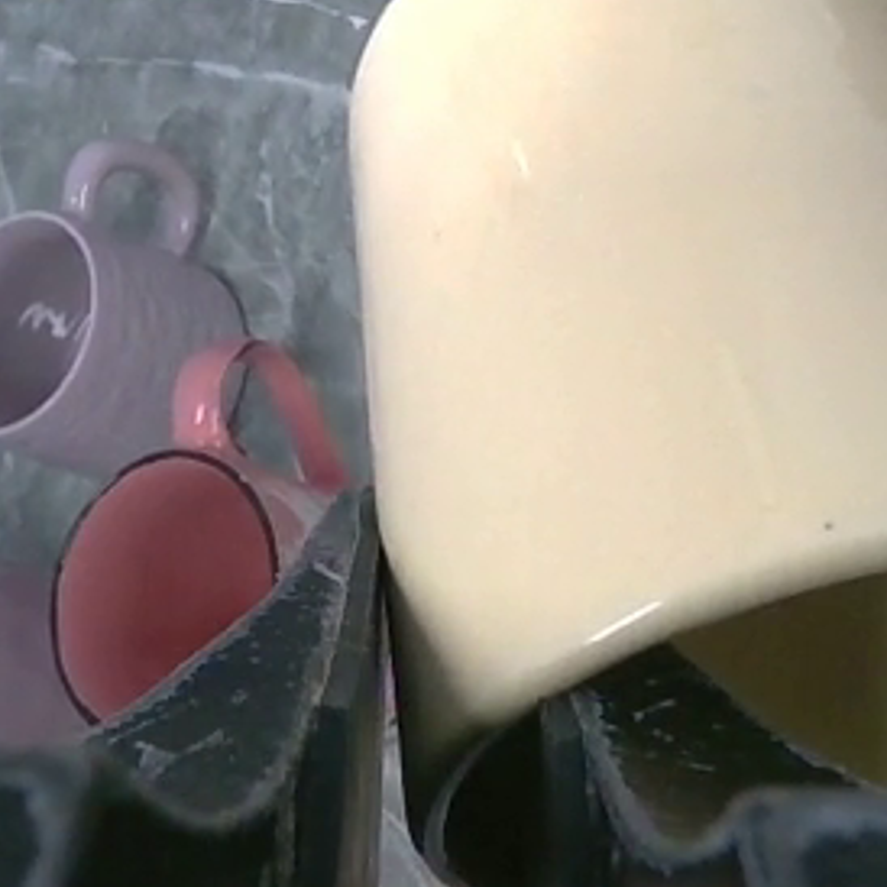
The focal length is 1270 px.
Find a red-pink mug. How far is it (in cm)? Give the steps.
Position in the image: (179, 545)
Opposite edges: (76, 701), (300, 372)
Size in the image = √((300 − 76)² + (701 − 372)²) = 398 px
Real size ≈ 12.8 cm
Distance = focal length × real size / size in the image = 1270 × 12.8 / 398 = 40.8 cm
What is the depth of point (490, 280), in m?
0.116
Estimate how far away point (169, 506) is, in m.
0.406
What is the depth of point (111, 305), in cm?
46.6
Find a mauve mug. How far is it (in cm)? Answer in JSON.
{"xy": [14, 341], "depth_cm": 52.2}
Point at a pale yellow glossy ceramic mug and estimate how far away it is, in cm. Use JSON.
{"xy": [772, 380], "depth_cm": 9.8}
